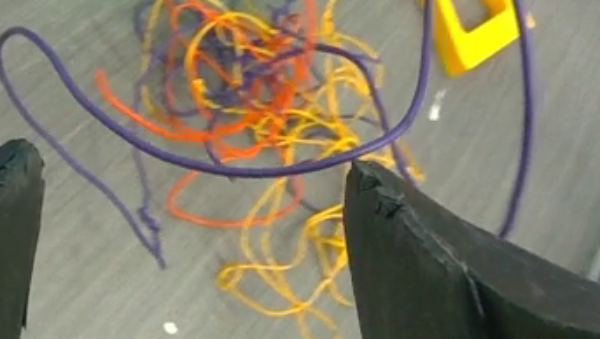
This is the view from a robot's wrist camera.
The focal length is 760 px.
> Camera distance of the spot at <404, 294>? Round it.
4 in
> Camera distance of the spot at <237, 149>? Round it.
15 in
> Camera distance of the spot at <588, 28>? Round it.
25 in
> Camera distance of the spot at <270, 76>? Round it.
15 in
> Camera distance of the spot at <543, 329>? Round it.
3 in
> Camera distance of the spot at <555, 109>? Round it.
22 in
